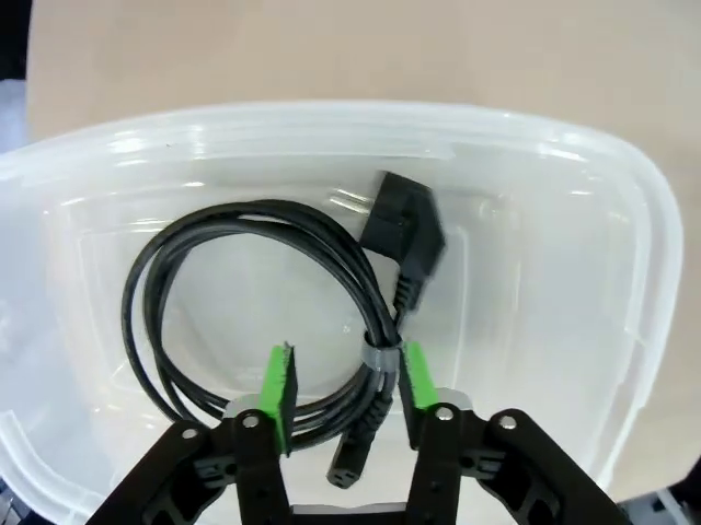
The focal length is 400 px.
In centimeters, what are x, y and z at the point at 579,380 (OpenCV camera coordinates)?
(15.9, 7.7, 23.5)

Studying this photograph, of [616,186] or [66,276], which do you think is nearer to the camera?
[616,186]

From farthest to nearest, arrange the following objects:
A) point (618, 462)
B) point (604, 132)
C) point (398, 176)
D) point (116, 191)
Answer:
point (618, 462) > point (116, 191) > point (604, 132) > point (398, 176)

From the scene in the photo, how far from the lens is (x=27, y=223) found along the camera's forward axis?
18.8 centimetres

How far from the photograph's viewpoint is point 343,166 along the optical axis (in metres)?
0.202

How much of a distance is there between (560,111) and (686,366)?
23.0 cm

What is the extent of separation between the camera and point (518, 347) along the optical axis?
230 mm

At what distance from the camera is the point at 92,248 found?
0.218m

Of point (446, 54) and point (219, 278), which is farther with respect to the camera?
point (219, 278)

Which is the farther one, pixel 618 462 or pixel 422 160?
pixel 618 462

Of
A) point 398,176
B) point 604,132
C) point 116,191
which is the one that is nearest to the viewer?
point 398,176

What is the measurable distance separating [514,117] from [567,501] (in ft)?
0.603

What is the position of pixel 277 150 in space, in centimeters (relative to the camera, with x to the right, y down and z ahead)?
(-3.8, -6.3, 20.3)

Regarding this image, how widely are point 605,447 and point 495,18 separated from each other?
321 millimetres

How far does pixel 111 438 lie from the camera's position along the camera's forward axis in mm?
236

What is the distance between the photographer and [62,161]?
21.1 centimetres

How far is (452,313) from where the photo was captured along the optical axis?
0.717 ft

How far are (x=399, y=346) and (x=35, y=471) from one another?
24.6 cm

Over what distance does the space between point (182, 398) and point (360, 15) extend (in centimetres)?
25.4

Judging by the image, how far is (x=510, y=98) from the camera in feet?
0.611

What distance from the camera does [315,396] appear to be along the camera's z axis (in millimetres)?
241

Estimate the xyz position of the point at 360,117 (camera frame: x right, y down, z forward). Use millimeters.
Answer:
(6, -78, 195)

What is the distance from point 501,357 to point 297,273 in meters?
0.134
